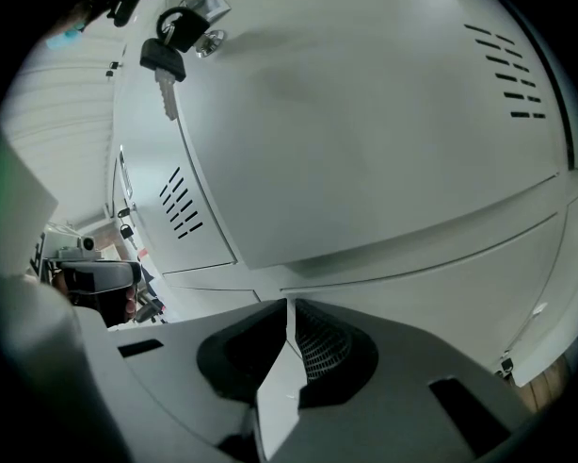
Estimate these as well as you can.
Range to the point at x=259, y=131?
54 millimetres.
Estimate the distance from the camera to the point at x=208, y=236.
121 millimetres.
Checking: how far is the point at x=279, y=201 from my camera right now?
63 millimetres.
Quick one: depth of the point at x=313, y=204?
59 millimetres.
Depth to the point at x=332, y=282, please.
88 millimetres.
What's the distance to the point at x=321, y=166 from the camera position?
53 millimetres.
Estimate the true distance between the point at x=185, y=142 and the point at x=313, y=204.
120 millimetres.
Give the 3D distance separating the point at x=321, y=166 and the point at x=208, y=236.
114 millimetres.
